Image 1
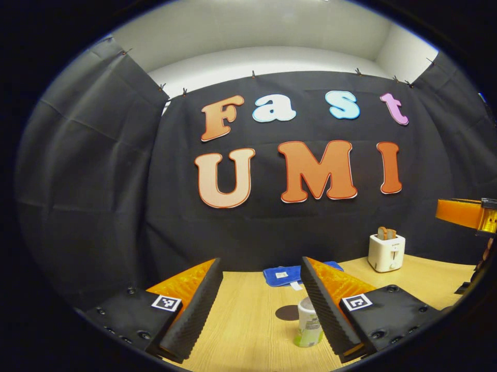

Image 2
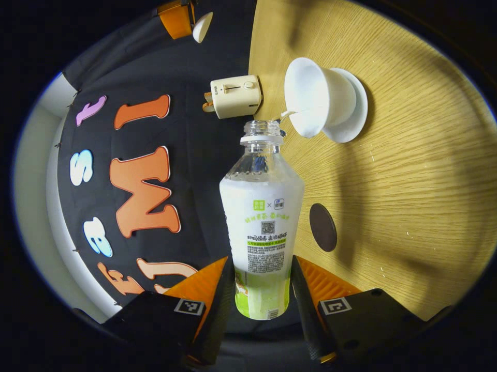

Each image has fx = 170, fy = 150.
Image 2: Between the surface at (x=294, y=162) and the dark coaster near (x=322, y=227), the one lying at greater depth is the surface at (x=294, y=162).
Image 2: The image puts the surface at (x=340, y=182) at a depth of 6.8 inches.
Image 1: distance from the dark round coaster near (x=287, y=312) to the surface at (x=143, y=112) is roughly 54.2 inches
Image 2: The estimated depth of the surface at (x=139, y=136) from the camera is 22.3 inches.
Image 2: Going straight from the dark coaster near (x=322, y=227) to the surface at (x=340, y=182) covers 4.2 inches.
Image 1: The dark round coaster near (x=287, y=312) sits 13.1 inches from the camera.
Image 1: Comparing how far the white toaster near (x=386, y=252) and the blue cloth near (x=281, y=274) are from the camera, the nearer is the white toaster.
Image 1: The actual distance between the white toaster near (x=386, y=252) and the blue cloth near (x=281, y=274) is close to 18.7 inches.
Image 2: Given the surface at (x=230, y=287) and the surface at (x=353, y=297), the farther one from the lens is the surface at (x=230, y=287).
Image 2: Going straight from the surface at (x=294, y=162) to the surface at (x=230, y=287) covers 10.8 inches.
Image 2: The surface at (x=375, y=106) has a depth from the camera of 3.4 inches.
